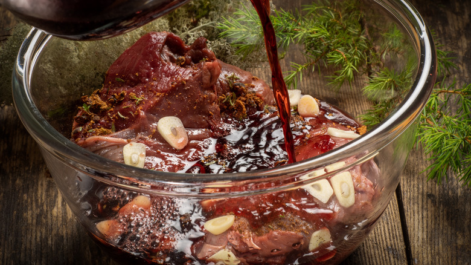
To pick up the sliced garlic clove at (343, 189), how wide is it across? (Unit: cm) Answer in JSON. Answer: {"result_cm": 1.2}
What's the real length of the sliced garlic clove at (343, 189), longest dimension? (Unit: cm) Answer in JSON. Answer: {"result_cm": 2.1}
